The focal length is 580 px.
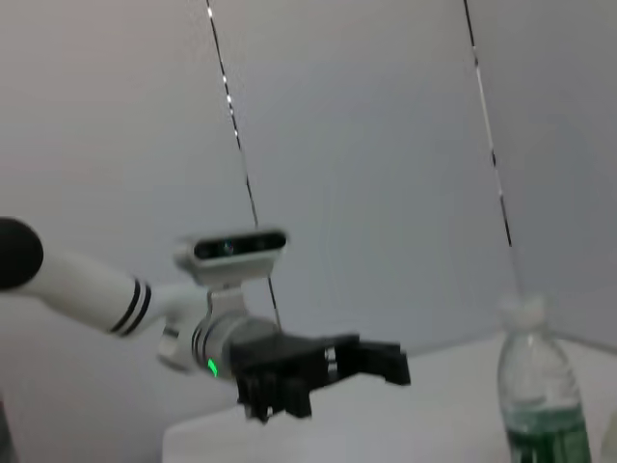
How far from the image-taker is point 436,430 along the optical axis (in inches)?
26.31

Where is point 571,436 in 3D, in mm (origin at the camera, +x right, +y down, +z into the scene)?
(188, 150, 434)

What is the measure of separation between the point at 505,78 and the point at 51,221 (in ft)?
2.27

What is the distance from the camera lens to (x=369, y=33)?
912mm

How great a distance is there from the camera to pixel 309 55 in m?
0.90

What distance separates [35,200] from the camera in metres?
0.83

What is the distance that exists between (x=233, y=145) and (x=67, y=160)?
0.24 metres

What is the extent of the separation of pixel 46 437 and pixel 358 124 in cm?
64.7

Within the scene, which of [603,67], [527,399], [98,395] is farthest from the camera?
[98,395]

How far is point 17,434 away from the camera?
0.83 metres

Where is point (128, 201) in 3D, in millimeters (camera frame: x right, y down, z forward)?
(-272, -46, 856)

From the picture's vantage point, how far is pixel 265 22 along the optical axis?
2.902ft

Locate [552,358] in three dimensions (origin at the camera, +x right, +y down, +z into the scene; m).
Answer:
(0.177, 0.093, 0.438)

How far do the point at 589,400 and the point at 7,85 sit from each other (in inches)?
33.51

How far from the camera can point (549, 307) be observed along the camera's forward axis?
910 mm

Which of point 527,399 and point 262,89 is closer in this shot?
point 527,399

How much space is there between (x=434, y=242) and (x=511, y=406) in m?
0.52

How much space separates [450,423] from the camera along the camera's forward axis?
26.70 inches

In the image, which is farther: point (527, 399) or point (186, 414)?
point (186, 414)

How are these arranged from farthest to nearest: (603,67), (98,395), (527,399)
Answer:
(98,395) > (603,67) > (527,399)

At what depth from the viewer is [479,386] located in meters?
0.77

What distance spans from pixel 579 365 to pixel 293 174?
0.48 m

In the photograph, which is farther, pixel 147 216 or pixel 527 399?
pixel 147 216
